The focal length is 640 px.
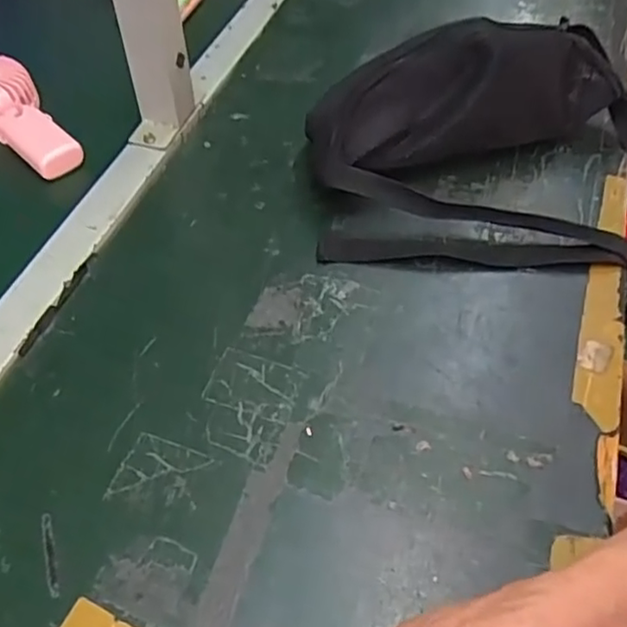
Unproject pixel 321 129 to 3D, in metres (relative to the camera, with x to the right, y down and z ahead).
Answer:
(0.006, -0.153, 0.540)

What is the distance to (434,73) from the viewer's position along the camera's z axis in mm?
533

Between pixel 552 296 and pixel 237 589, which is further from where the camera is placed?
pixel 552 296

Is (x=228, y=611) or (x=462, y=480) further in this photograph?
(x=462, y=480)

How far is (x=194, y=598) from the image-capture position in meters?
0.344

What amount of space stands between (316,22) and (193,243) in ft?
1.198

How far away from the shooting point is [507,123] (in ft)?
1.805

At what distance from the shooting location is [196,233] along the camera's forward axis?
532 millimetres

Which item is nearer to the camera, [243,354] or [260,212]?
[243,354]

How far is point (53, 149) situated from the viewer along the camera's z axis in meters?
0.568

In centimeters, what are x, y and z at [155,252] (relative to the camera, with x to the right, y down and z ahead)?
(-12.9, -4.9, 51.5)

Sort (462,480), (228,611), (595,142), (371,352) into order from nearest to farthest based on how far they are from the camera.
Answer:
(228,611) → (462,480) → (371,352) → (595,142)

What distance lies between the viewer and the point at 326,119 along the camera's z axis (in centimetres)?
53.2

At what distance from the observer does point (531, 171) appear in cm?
56.9

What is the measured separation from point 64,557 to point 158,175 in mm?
339

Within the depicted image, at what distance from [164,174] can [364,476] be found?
33.4 centimetres

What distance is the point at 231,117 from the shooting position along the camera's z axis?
62.9cm

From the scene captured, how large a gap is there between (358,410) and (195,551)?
135 mm

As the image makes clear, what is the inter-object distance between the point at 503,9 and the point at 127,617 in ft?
2.424

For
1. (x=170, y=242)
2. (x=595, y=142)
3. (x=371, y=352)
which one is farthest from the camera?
(x=595, y=142)

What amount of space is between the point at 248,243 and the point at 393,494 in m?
0.242

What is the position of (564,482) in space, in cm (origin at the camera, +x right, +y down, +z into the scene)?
(14.8, 10.0, 38.3)

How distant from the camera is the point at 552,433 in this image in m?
0.404
